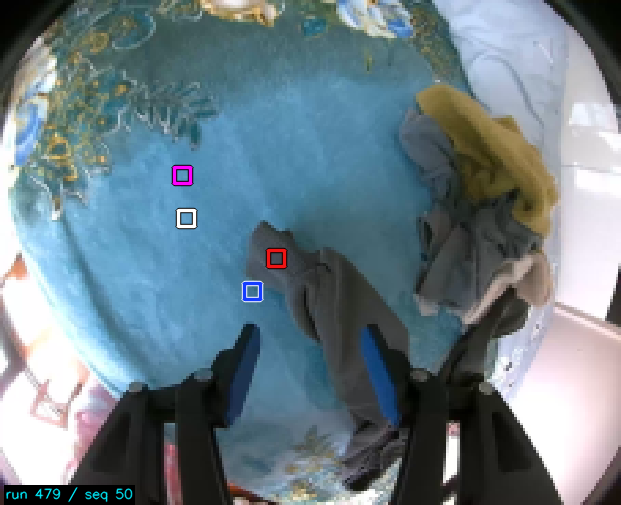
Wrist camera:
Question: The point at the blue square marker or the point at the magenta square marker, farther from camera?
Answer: The point at the blue square marker is the farther one.

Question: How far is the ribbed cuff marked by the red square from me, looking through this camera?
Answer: Roughly 7.1 in.

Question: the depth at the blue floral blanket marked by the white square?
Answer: Around 7.5 in.

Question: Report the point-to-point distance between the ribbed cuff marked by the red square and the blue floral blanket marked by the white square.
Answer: Just about 3.6 in.

